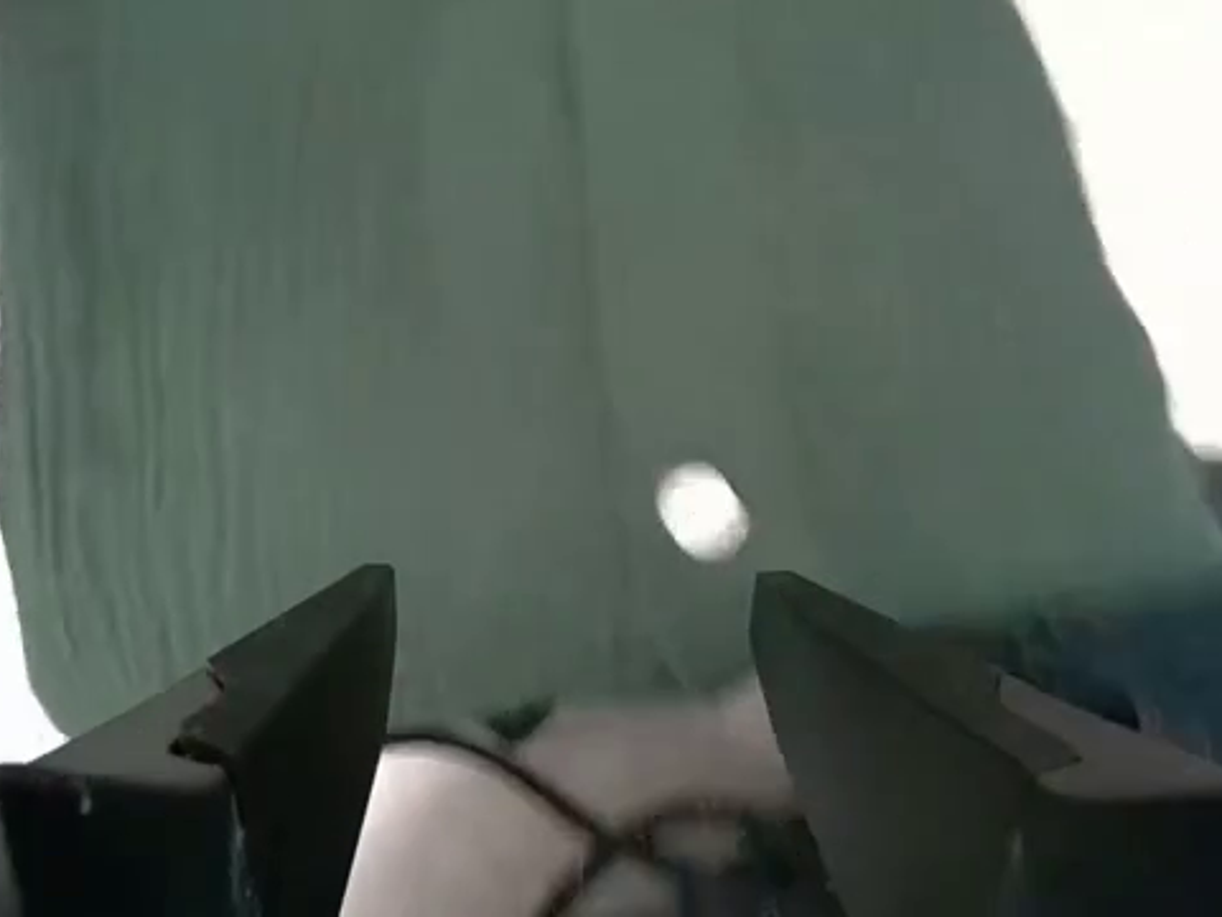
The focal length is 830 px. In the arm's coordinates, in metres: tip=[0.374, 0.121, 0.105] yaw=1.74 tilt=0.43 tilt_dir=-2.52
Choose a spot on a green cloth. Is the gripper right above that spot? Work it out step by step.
Green cloth: pixel (449, 258)
Spot straight below the gripper: (616, 545)
Offset right in the picture: about -0.038 m
Offset up in the picture: about 0.068 m
Picture right, in the arm's axes = (cos(yaw), sin(yaw)) = (cos(1.74), sin(1.74)) = (-0.168, 0.986)
Picture up, in the arm's axes = (-sin(yaw), cos(yaw)) = (-0.986, -0.168)
Move = offset right * picture right + offset up * picture up = -0.038 * (-0.168, 0.986) + 0.068 * (-0.986, -0.168) = (-0.061, -0.049) m
New position = tip + move = (0.374, 0.121) + (-0.061, -0.049) = (0.313, 0.072) m
Distance to move = sqrt((-0.061)^2 + (-0.049)^2) = 0.078 m
Lined up (within 0.02 m)? 0.078 >= 0.02, so no
